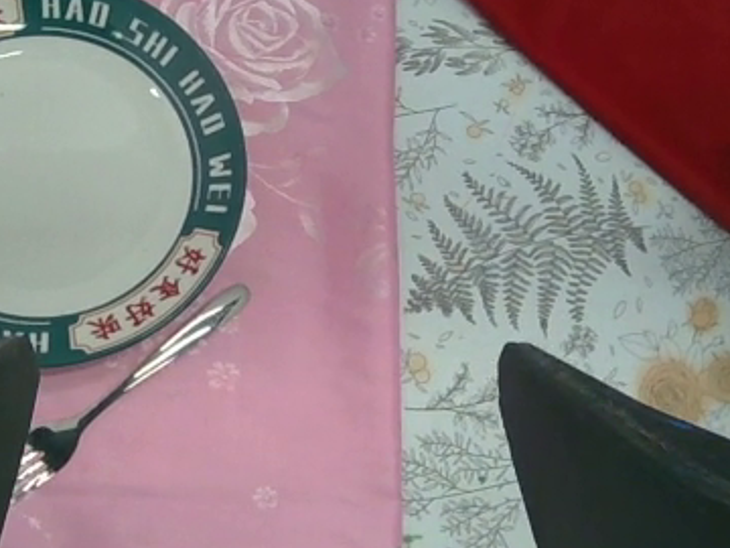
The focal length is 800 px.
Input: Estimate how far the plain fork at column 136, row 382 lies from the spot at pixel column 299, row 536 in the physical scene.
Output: About 108 millimetres.
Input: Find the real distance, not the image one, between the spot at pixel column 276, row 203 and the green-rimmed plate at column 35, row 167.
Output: About 124 millimetres.
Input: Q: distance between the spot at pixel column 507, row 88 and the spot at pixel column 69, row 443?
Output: About 316 millimetres.
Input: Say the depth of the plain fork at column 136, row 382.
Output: About 375 millimetres.
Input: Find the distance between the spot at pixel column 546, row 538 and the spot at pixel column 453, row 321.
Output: About 312 millimetres.
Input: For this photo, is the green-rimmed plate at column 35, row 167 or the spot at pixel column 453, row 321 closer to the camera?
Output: The green-rimmed plate at column 35, row 167.
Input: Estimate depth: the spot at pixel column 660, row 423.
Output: About 108 millimetres.
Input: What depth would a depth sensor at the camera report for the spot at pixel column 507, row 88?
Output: About 482 millimetres.
